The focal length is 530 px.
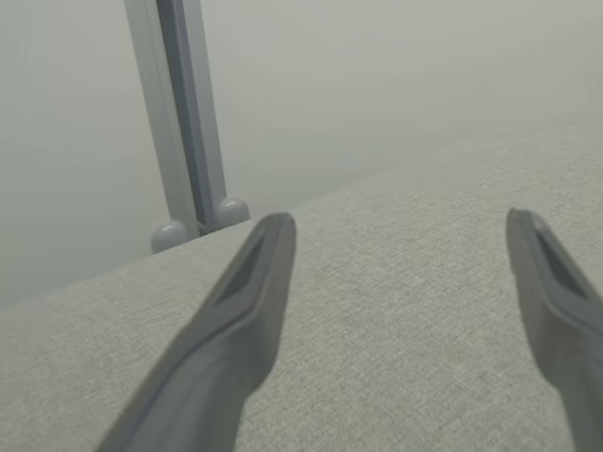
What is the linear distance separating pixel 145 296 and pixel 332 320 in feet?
0.31

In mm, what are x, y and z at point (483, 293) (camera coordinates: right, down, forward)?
(80, 31, 229)

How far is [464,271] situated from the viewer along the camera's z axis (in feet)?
0.81

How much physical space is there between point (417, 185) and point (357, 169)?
377 millimetres

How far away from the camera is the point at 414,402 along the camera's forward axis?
0.18m

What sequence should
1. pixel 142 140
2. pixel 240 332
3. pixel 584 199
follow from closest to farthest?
pixel 240 332 < pixel 584 199 < pixel 142 140

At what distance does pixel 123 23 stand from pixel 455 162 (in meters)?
0.33

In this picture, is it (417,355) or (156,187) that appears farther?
(156,187)

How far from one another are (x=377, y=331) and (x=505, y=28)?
72.4 cm

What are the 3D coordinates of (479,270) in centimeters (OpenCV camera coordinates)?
(8.4, 2.2, 24.5)

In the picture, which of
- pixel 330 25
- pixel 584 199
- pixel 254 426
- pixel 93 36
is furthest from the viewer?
pixel 330 25

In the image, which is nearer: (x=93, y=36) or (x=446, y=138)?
(x=93, y=36)

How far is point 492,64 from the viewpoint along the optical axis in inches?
31.32

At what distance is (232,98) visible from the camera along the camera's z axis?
1.966 feet

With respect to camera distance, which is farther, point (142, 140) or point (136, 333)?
point (142, 140)

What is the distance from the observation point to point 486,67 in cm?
79.1

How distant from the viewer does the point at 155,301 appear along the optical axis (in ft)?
0.87

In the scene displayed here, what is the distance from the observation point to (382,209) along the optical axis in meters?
0.33

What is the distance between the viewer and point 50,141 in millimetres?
512

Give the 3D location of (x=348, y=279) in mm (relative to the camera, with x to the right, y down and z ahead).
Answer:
(22, 25, 254)

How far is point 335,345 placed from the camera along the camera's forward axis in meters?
0.21

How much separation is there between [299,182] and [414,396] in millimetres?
521

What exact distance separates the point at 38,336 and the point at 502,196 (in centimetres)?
25.4
